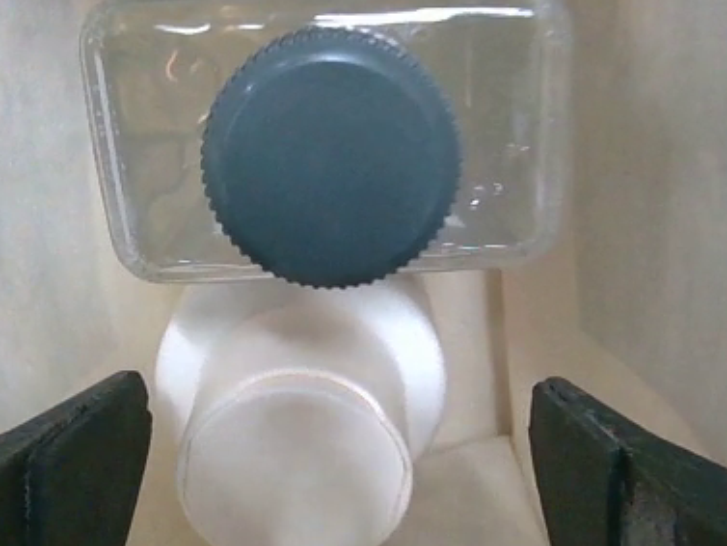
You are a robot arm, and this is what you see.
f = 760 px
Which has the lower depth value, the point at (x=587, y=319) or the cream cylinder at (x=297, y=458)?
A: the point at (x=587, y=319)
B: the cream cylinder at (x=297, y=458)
B
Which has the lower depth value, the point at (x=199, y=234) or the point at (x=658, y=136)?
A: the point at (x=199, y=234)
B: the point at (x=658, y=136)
A
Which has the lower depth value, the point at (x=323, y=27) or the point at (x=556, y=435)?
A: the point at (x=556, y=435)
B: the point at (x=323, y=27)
B
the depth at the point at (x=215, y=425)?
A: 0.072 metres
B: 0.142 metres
B
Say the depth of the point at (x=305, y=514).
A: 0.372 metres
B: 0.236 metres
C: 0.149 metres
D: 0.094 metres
C
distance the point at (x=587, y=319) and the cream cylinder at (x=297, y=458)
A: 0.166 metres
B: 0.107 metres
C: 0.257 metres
B
